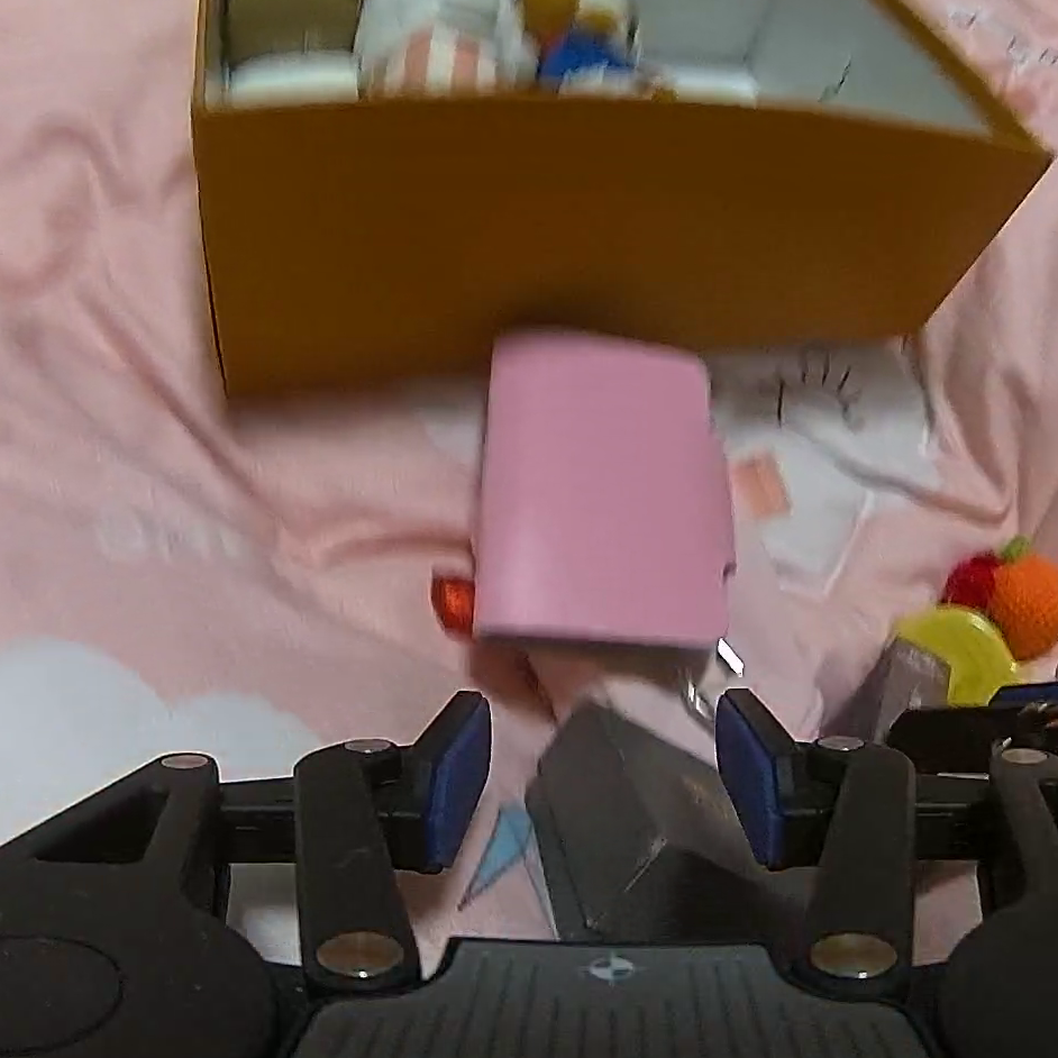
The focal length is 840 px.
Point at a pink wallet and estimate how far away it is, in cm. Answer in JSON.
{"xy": [603, 513], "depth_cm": 23.7}
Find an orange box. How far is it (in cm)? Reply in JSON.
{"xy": [828, 169], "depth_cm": 24.1}
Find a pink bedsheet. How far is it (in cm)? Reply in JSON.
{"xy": [3, 558], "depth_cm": 14.2}
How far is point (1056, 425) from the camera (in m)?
0.336
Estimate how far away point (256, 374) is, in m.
0.247
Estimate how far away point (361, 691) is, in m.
0.178
